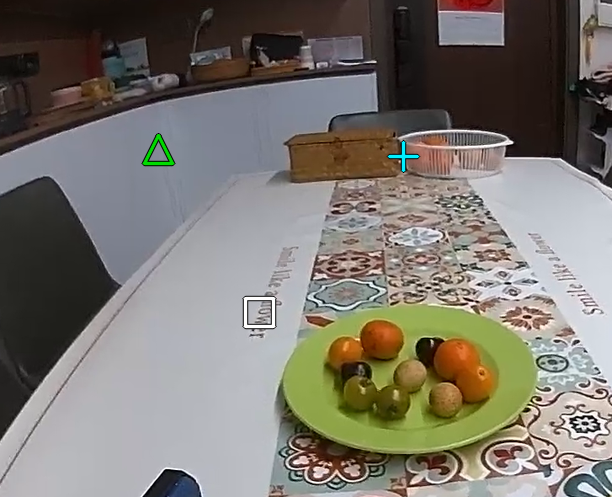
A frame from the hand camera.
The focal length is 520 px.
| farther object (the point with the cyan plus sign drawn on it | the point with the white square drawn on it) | point with the cyan plus sign drawn on it |
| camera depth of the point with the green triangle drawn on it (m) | 2.03 |
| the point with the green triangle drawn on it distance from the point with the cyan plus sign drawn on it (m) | 1.18 |
